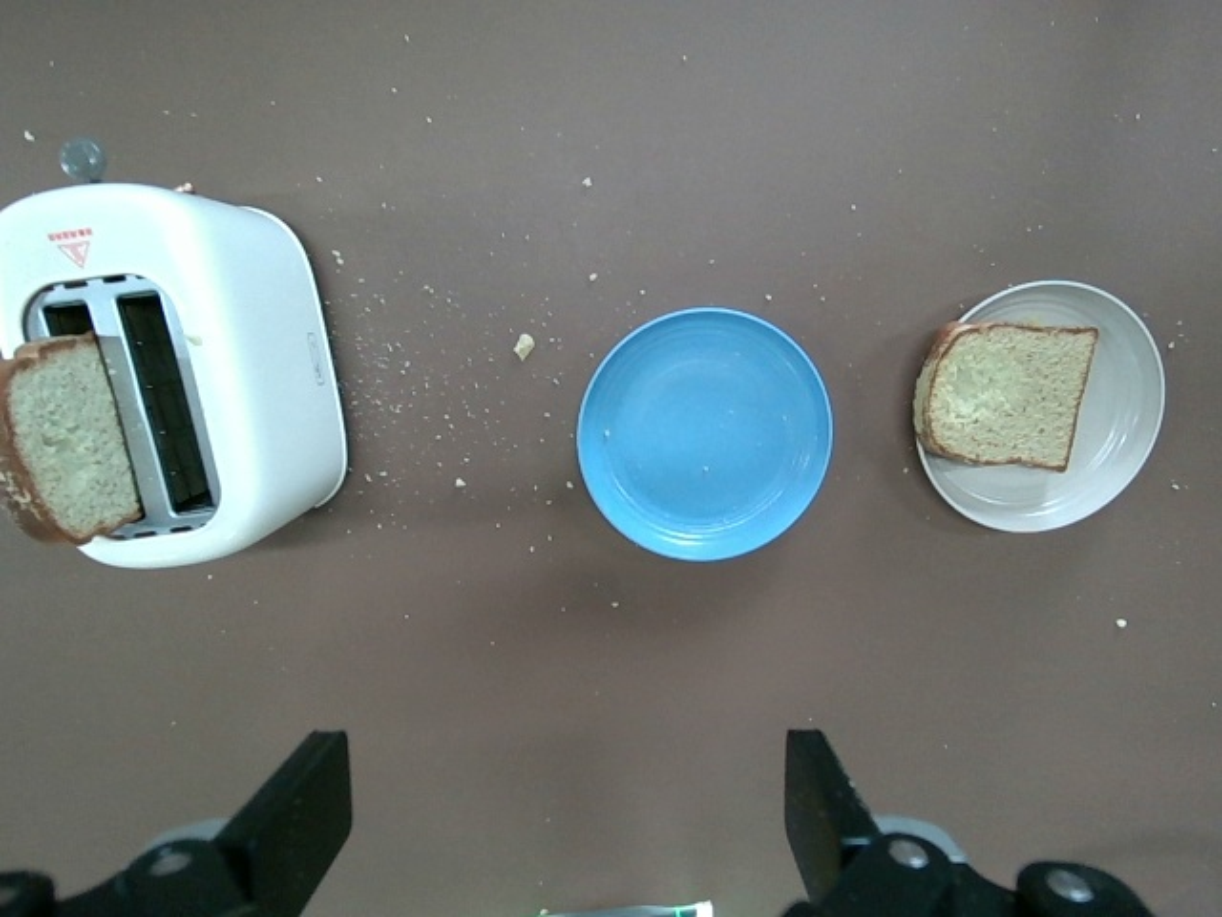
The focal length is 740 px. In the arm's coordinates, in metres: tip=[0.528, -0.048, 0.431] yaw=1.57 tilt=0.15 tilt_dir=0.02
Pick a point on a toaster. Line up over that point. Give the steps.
Toaster: pixel (193, 287)
Going straight down, the gripper lands at: (601, 420)
Error right in the image ≈ -0.222 m
Error up in the image ≈ 0.107 m
Image right, in the arm's axes = (cos(yaw), sin(yaw)) = (cos(1.57), sin(1.57)) = (0.001, 1.000)
Image up, in the arm's axes = (-sin(yaw), cos(yaw)) = (-1.000, 0.001)
Move = error right × image right + error up × image up = -0.222 × (0.001, 1.000) + 0.107 × (-1.000, 0.001) = (-0.107, -0.222) m
Target = tip + move = (0.528, -0.048) + (-0.107, -0.222) = (0.421, -0.270) m
Length of the move = √((-0.107)² + (-0.222)²) = 0.246 m
Lined up already (within 0.02 m)? 0.246 ≥ 0.02, so no
